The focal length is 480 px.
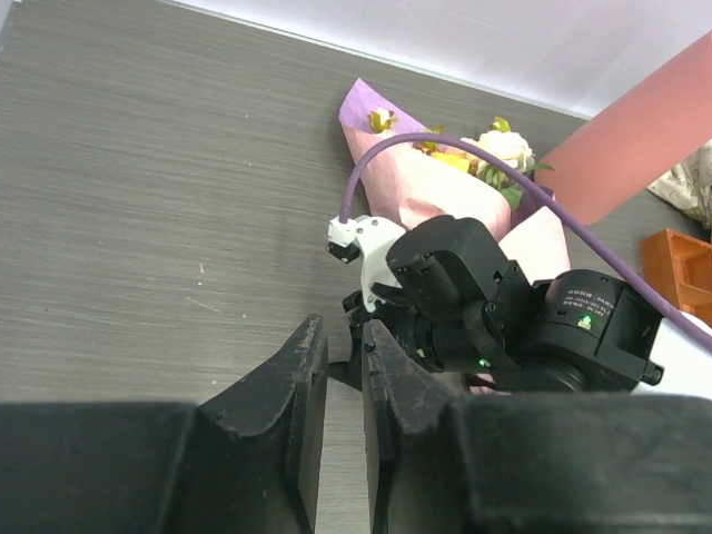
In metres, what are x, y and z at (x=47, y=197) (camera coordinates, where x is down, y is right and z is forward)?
(-0.070, -0.309, 0.474)

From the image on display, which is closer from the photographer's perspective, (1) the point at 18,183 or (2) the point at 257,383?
(2) the point at 257,383

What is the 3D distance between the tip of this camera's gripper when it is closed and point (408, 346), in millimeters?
240

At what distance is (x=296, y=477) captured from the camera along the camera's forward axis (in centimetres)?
7.4

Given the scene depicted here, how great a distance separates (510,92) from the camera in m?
0.786

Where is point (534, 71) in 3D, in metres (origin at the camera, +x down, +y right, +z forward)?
(-0.309, 0.283, 0.762)

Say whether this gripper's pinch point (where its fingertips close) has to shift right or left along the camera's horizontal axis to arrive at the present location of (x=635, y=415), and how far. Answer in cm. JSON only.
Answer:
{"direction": "right", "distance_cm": 2.4}

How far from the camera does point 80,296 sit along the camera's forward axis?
1.471 feet

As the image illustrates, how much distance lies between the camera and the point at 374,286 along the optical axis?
0.395 m

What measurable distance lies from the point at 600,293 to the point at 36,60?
60.9 centimetres

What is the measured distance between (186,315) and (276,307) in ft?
0.299

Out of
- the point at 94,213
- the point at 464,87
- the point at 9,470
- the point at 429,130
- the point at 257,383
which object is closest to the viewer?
the point at 9,470

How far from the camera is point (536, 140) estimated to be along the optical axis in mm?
759

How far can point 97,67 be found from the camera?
0.550 m

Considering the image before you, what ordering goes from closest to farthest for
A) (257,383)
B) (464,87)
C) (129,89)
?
(257,383)
(129,89)
(464,87)

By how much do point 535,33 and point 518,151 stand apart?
238 mm

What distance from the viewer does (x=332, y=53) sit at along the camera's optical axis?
2.239 ft

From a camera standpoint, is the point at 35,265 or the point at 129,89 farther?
the point at 129,89

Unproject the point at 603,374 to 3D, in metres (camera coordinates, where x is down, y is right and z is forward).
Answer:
(0.060, 0.138, 0.268)

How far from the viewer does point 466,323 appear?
31.3cm

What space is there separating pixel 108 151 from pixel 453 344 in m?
0.419

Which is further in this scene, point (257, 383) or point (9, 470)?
point (257, 383)

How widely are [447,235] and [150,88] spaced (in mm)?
437

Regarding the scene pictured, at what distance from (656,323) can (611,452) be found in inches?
11.69

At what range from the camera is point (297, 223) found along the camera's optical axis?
55.7 cm

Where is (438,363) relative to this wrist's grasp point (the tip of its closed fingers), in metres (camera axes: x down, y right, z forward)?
(0.054, 0.067, 0.216)

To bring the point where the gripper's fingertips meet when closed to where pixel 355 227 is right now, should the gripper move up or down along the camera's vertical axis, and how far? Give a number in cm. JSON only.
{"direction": "up", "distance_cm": 5.1}
